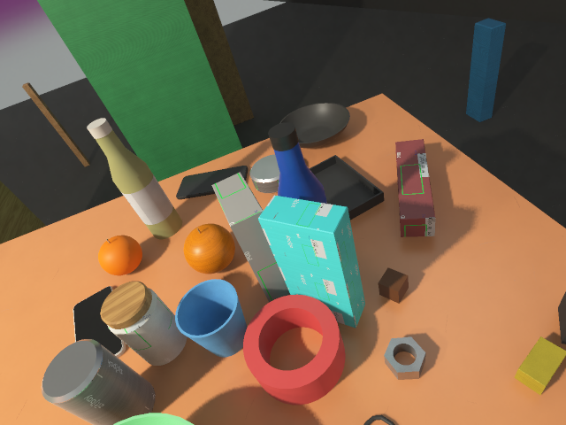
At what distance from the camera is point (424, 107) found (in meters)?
2.030

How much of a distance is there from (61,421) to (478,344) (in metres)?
0.522

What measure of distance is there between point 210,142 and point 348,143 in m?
1.181

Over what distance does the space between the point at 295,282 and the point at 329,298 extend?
45 millimetres

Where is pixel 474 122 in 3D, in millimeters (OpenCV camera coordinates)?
(966, -453, 1821)

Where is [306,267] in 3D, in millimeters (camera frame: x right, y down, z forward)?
(26, 62, 403)

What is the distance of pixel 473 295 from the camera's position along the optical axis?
17.56 inches

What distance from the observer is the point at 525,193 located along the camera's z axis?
1425 millimetres

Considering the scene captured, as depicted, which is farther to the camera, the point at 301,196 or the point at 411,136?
the point at 411,136

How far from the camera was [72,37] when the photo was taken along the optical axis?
137.0cm

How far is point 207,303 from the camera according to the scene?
48.4cm

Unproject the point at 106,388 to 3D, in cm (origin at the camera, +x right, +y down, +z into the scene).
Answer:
(-18.4, 18.3, 37.7)

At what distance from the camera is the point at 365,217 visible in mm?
584

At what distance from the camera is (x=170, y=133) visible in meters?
1.706

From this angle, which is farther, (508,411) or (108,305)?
(108,305)

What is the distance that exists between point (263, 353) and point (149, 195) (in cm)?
33.6

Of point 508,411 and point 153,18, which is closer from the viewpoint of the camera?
point 508,411

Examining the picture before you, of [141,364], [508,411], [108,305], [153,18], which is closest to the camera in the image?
[508,411]

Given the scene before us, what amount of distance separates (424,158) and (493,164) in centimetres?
121.5

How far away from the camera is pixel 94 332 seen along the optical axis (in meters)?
0.546

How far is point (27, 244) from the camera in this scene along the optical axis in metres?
0.776

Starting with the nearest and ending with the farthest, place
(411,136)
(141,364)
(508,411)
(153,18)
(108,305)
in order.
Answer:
(508,411) < (108,305) < (141,364) < (411,136) < (153,18)

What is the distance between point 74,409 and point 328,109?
68.9 centimetres
